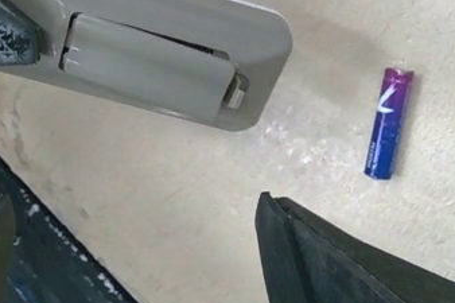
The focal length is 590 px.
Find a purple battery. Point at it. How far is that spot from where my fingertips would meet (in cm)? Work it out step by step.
Where the fingertips would meet: pixel (135, 196), depth ≈ 14.8 cm
Purple battery: pixel (399, 78), depth ≈ 21.9 cm
Forward = object depth − fingertip depth = 21.9 − 14.8 = 7.1 cm
Right of the fingertips ≈ 9.8 cm
Down from the fingertips ≈ -3.2 cm
Total distance = √(forward² + right² + down²) = √(7.1² + 9.8² + (-3.2)²) = 12.5 cm
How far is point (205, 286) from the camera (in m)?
0.298
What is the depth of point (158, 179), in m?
0.315
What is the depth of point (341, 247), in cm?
10.1
